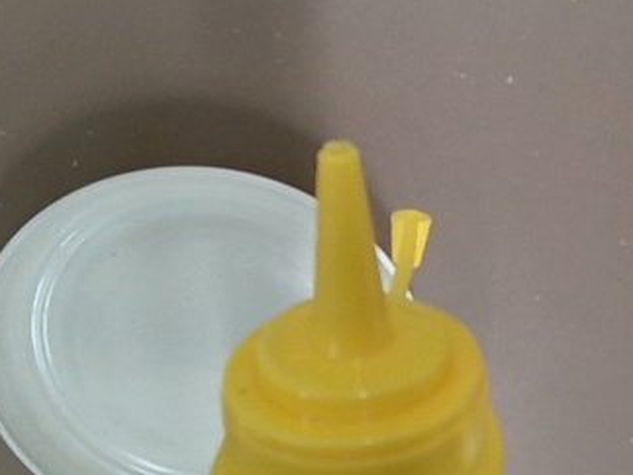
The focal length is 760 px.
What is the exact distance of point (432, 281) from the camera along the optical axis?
0.363m

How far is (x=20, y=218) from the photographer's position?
0.347 meters

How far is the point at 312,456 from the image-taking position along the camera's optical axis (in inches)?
3.81

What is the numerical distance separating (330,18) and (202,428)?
0.705ft

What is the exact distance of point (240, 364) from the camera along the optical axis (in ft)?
0.362

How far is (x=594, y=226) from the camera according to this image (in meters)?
0.350

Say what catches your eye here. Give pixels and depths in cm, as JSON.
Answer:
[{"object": "beige plate", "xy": [114, 340], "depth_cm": 37.0}, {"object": "bottle", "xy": [359, 460], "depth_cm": 9.6}]

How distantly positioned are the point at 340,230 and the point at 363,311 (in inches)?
0.46

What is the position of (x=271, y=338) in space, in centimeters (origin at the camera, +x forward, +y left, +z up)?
(11.0, 0.6, -1.4)

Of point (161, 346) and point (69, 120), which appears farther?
point (161, 346)

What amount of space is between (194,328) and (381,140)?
12.6 centimetres

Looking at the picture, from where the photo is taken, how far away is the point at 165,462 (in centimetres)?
40.4

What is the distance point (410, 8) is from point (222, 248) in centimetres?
13.2

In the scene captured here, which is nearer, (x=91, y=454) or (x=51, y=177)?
(x=51, y=177)

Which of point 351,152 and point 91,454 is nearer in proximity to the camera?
point 351,152

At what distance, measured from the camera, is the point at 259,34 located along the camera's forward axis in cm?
31.0

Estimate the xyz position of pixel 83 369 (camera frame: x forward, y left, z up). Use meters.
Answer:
(0.377, 0.108, -0.063)

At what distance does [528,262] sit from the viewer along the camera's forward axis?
0.359 metres
